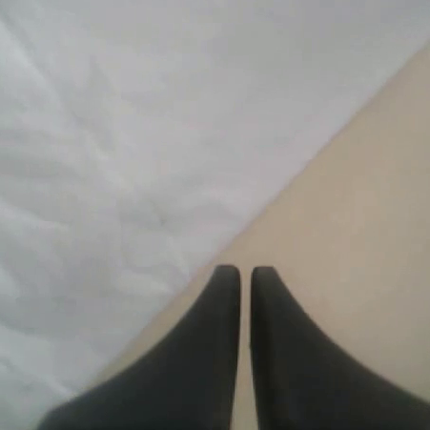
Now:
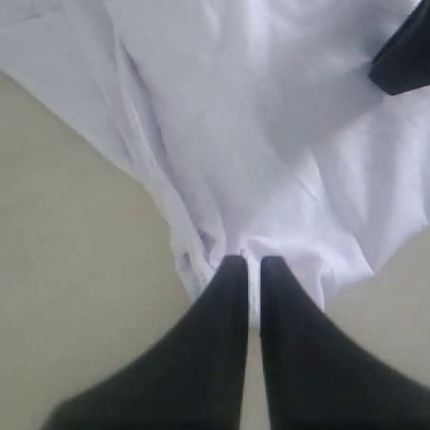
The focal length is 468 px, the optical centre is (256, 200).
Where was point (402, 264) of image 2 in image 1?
hidden
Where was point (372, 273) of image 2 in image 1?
hidden
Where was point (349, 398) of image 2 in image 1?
on the gripper
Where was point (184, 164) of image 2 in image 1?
out of view
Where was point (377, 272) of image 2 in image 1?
hidden
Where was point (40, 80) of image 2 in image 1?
out of view
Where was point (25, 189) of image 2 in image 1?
out of view
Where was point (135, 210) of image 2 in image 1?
out of view
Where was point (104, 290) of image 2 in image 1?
out of view
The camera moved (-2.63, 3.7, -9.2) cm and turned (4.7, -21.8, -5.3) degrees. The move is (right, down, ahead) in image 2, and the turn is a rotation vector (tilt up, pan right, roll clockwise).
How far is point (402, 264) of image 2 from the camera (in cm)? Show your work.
Match in image 1: hidden, so can't triangulate
Depth by eye ≈ 31.0 cm
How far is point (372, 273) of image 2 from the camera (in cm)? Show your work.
Match in image 1: hidden, so can't triangulate
Depth by eye ≈ 30.9 cm
